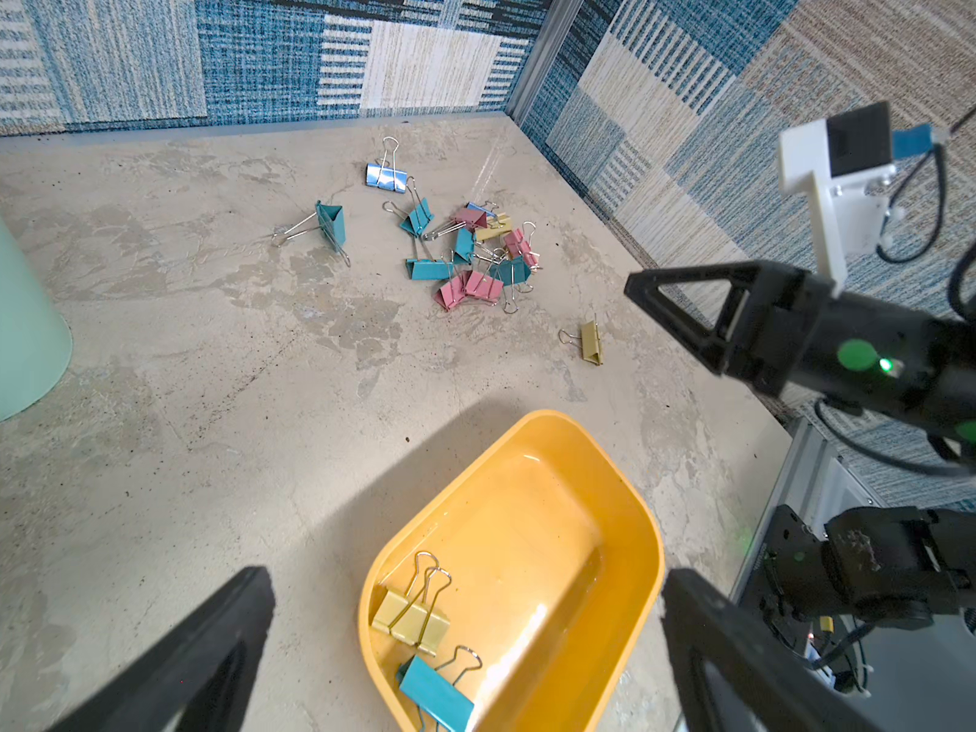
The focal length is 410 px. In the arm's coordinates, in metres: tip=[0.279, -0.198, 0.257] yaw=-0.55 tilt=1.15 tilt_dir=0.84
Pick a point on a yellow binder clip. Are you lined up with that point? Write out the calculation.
Yellow binder clip: pixel (410, 618)
Going straight down, the gripper lands at: (336, 650)
Error right in the picture ≈ 0.046 m
Error up in the picture ≈ 0.019 m
Picture right, in the arm's axes = (cos(yaw), sin(yaw)) = (cos(-0.55), sin(-0.55)) = (0.853, -0.523)
Picture up, in the arm's axes = (-sin(yaw), cos(yaw)) = (0.523, 0.853)
Move = error right × picture right + error up × picture up = 0.046 × (0.853, -0.523) + 0.019 × (0.523, 0.853) = (0.049, -0.008) m
Target = tip + move = (0.279, -0.198) + (0.049, -0.008) = (0.328, -0.206) m
Length of the move = √(0.049² + (-0.008)²) = 0.050 m
Lined up (within 0.02 m)? 0.050 ≥ 0.02, so no
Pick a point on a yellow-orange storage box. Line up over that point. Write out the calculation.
Yellow-orange storage box: pixel (634, 519)
Going straight down, the gripper lands at: (336, 650)
Error right in the picture ≈ 0.231 m
Error up in the picture ≈ 0.092 m
Picture right, in the arm's axes = (cos(yaw), sin(yaw)) = (cos(-0.55), sin(-0.55)) = (0.853, -0.523)
Picture up, in the arm's axes = (-sin(yaw), cos(yaw)) = (0.523, 0.853)
Move = error right × picture right + error up × picture up = 0.231 × (0.853, -0.523) + 0.092 × (0.523, 0.853) = (0.245, -0.042) m
Target = tip + move = (0.279, -0.198) + (0.245, -0.042) = (0.524, -0.240) m
Length of the move = √(0.245² + (-0.042)²) = 0.249 m
Lined up already (within 0.02 m)? 0.249 ≥ 0.02, so no
